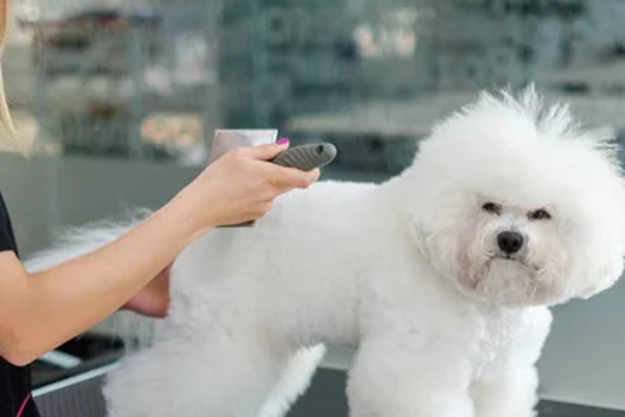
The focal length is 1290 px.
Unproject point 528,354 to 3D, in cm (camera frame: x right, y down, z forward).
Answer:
(28, 19, 166)

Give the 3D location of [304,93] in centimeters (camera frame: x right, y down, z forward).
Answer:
(-3, -43, 476)

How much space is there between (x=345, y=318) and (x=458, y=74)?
2.82m

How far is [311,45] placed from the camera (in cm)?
471

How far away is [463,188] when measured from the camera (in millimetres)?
1489

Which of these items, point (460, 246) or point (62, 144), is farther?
point (62, 144)

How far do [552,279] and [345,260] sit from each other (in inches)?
10.4

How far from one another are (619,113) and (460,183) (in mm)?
2688

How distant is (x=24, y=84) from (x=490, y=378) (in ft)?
13.7

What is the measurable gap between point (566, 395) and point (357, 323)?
264 centimetres

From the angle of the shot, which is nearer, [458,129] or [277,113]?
[458,129]

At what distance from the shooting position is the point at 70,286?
1.20 meters

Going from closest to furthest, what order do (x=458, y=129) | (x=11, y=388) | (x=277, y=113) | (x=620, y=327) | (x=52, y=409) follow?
(x=11, y=388) < (x=458, y=129) < (x=52, y=409) < (x=620, y=327) < (x=277, y=113)

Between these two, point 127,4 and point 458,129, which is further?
point 127,4

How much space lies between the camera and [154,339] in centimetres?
178

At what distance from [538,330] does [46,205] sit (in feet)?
13.0

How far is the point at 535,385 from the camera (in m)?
1.72

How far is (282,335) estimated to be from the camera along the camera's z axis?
65.3 inches

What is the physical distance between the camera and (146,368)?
5.65ft

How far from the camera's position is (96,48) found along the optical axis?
17.5ft

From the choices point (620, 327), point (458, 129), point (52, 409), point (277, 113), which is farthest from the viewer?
point (277, 113)

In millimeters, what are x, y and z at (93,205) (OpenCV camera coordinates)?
(-897, -10, 5289)

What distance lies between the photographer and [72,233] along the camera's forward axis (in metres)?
1.90
